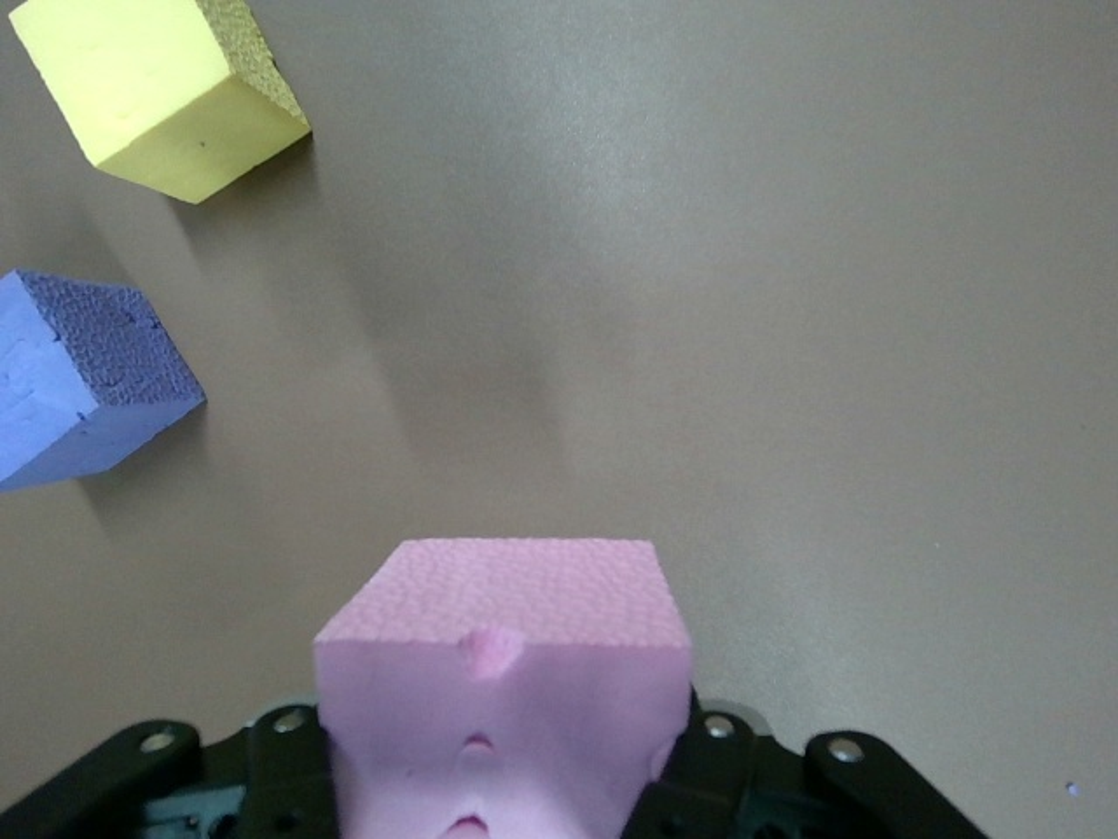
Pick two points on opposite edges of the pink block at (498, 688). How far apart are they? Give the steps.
Physical size ~ 5.4 cm
Opposite edges: (318, 688), (689, 688)
Size in pixels = 689 - 318 = 371 px
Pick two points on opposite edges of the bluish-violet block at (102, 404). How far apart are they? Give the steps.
Physical size ~ 8.1 cm
Opposite edges: (102, 285), (102, 471)
Size in pixels = 471 - 285 = 186 px
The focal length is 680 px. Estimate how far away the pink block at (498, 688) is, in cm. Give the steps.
Distance from the camera = focal length * physical size / size in pixels = 680 * 5.4 / 371 = 9.9 cm
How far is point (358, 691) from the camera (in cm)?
9.7
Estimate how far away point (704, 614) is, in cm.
29.3
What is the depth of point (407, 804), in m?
0.10
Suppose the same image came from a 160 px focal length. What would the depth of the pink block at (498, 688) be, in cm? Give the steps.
Distance from the camera = focal length * physical size / size in pixels = 160 * 5.4 / 371 = 2.3 cm
